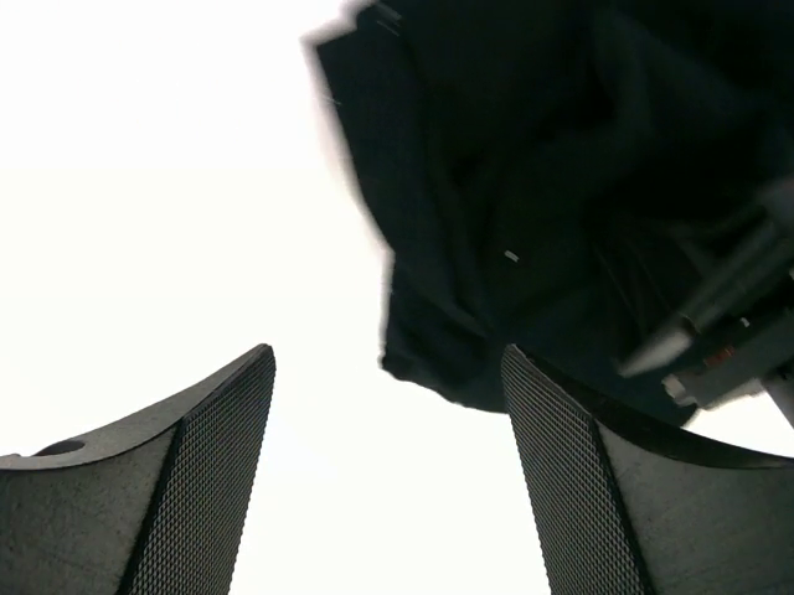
Operator: Relative to my fingertips, how far to the side is the black cloth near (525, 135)?
Robot: It comes to 2.4 inches right.
Operator: In the approach direction, what's the distance between the fingertips and the black cloth?
Robot: About 4.5 inches, forward only.
